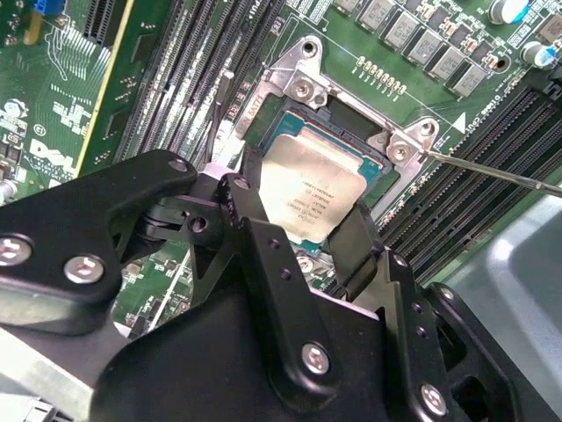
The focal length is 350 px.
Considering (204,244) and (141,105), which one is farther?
(141,105)

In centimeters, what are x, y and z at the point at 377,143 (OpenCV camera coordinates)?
(4.0, -2.7, 14.1)

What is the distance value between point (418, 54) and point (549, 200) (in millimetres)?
91

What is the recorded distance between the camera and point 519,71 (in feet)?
0.414

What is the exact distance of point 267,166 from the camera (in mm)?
138

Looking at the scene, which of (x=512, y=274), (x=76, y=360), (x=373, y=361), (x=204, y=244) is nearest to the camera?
(x=76, y=360)

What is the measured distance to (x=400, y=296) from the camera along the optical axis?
3.75 inches

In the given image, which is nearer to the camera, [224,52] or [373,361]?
[373,361]

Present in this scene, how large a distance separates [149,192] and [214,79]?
0.215 ft

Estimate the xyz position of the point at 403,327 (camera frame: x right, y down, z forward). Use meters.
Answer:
(0.030, 0.028, 0.083)

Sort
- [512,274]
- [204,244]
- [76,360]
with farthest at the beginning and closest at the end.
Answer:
[512,274]
[204,244]
[76,360]

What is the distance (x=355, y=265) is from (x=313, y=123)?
0.057 metres

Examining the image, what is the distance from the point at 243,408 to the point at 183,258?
136 mm

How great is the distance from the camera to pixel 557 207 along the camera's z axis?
0.149 metres

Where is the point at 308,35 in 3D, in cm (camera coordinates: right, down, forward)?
(1.0, -6.3, 12.5)

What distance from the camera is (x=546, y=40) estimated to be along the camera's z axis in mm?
121

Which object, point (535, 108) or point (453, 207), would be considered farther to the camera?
point (453, 207)

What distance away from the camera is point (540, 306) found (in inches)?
5.30

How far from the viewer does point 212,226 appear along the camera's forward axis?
0.106 metres

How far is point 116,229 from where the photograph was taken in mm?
79

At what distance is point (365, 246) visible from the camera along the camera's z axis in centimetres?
12.9

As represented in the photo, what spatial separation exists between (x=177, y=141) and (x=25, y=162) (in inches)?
2.99
